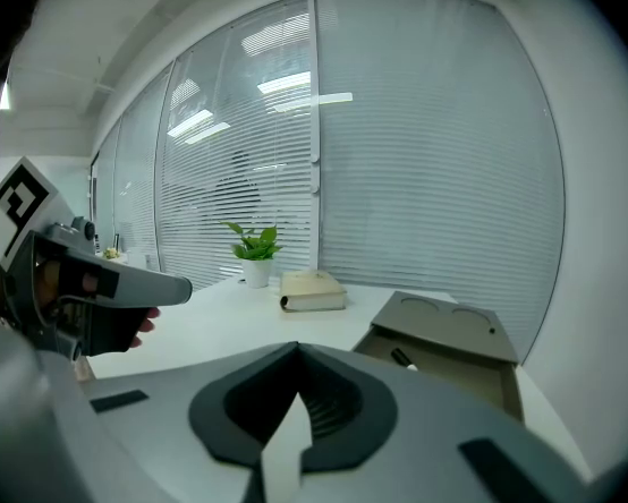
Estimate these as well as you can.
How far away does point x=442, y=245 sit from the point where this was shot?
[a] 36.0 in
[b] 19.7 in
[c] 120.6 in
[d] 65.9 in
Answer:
b
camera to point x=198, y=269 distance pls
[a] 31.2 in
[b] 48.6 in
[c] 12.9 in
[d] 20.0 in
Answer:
a
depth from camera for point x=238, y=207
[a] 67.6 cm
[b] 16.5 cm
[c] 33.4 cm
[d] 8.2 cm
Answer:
a
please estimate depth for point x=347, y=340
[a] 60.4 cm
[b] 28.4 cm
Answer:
b
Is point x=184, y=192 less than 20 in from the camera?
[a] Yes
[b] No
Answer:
b
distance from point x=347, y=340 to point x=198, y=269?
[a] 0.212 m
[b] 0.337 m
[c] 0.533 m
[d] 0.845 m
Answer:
d
